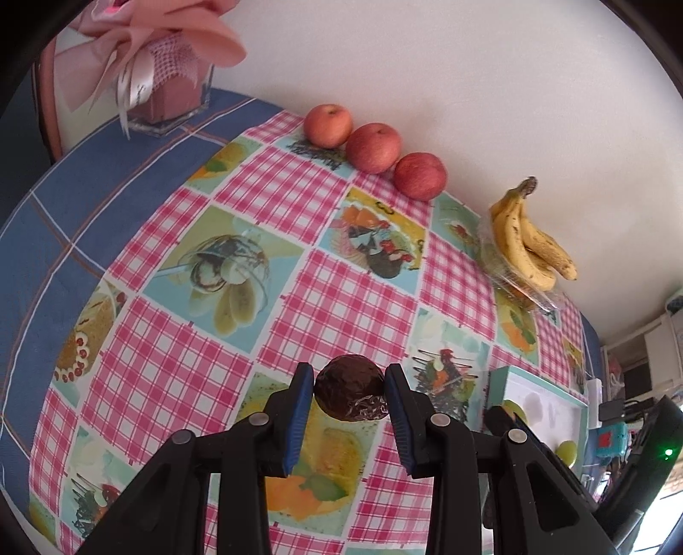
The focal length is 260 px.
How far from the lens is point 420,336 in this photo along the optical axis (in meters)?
0.257

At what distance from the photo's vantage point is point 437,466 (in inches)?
2.37

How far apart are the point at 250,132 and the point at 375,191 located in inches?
7.68

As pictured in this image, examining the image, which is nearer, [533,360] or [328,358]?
[328,358]

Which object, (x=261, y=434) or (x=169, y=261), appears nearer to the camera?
(x=261, y=434)

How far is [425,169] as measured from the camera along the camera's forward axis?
12.10 inches

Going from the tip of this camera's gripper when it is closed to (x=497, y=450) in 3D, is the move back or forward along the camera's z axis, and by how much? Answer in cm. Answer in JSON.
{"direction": "back", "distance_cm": 6.9}

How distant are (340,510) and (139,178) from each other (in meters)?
0.394

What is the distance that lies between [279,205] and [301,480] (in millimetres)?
255

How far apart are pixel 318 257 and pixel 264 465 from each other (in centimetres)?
20.8

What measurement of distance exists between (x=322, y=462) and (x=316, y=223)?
224mm

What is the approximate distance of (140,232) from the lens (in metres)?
0.191

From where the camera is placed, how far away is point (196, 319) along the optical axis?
0.611ft

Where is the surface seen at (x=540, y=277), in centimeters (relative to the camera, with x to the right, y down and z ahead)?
(28.0, -3.3, 30.1)

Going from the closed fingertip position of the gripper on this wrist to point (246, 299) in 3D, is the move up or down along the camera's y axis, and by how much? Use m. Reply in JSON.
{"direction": "up", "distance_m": 0.035}

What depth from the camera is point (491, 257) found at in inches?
11.96

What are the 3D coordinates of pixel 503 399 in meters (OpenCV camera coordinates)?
(0.167, 0.105, 0.228)

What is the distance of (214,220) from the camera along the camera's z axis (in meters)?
0.225

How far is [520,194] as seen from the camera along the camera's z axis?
275mm

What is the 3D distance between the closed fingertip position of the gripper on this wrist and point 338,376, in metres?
0.014

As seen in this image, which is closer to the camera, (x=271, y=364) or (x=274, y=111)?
(x=271, y=364)

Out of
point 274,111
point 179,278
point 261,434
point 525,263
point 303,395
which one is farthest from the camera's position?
point 274,111

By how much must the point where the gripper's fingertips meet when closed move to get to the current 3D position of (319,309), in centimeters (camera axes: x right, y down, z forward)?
(-2.3, -2.7, 9.9)

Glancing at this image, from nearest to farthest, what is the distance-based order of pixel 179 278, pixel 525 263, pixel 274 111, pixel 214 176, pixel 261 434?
pixel 261 434 < pixel 179 278 < pixel 214 176 < pixel 525 263 < pixel 274 111

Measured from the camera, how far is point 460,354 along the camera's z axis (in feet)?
0.878

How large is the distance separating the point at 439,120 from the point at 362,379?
1.286 ft

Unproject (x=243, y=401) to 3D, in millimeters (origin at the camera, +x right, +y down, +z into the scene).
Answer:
(-77, 76, 177)
